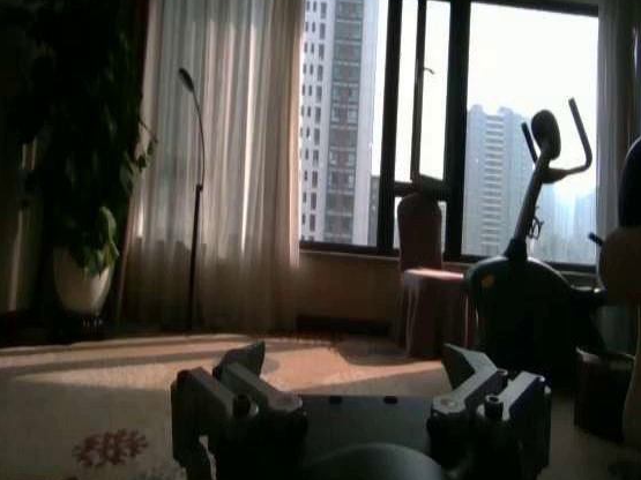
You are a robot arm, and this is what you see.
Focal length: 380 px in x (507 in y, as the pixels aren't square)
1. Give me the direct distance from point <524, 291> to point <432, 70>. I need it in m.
Looks like 1.551 meters.
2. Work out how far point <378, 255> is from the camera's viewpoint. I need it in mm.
Roughly 3048 millimeters from the viewpoint.
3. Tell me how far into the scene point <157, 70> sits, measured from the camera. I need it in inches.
It's roughly 114.8 inches from the lens.
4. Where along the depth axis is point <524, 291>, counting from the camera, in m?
Its depth is about 2.167 meters.
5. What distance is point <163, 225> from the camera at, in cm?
Approximately 293.0 centimeters.
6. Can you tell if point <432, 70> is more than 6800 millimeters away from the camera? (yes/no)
No
